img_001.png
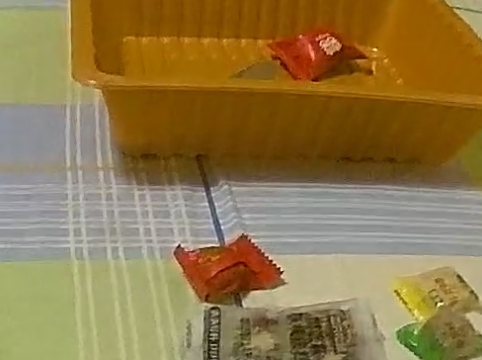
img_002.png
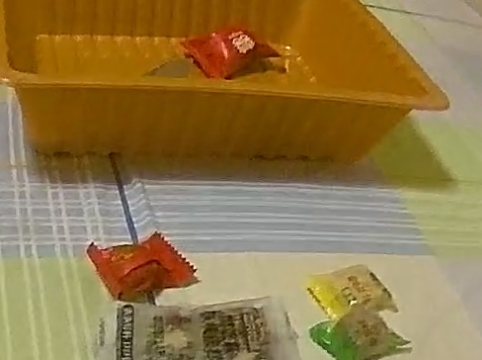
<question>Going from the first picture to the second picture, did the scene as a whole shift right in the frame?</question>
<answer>no</answer>
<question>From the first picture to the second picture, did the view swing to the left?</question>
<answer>no</answer>
